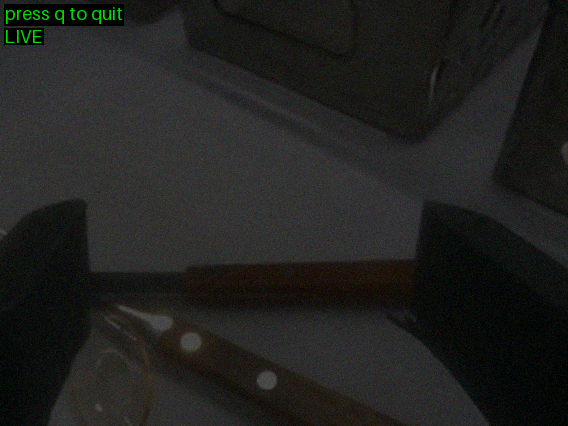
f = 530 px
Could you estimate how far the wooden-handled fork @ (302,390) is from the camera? 160 millimeters
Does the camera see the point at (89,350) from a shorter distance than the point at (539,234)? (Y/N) Y
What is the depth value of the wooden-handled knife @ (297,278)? 184 millimeters
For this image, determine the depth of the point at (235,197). 226 millimeters
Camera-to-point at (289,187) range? 228 millimeters
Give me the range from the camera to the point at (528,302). 78 millimeters
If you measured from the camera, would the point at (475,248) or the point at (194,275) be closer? the point at (475,248)
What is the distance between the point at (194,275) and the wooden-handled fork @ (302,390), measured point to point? 54 millimeters
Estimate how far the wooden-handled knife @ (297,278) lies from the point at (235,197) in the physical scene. 56 millimeters
